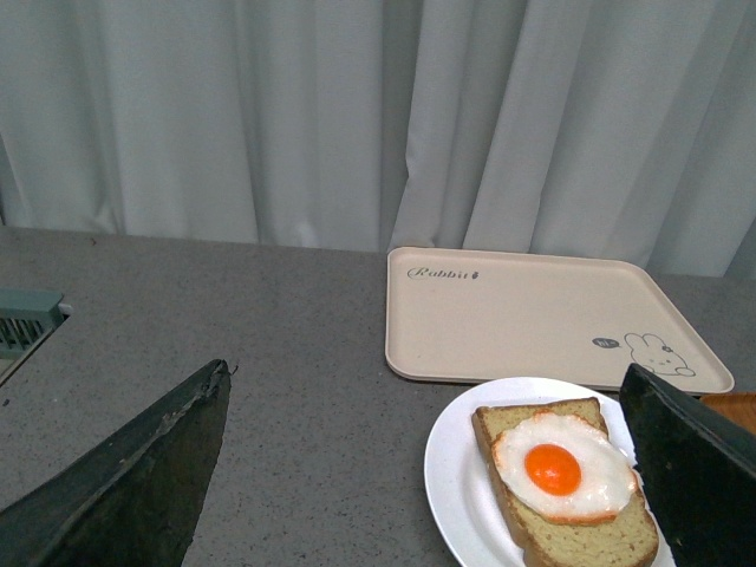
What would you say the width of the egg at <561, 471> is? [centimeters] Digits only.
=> 9.4
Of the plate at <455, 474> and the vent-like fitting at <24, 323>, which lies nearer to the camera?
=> plate
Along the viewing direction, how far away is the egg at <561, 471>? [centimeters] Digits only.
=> 35.1
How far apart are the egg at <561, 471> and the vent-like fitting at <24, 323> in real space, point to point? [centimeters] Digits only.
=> 58.0
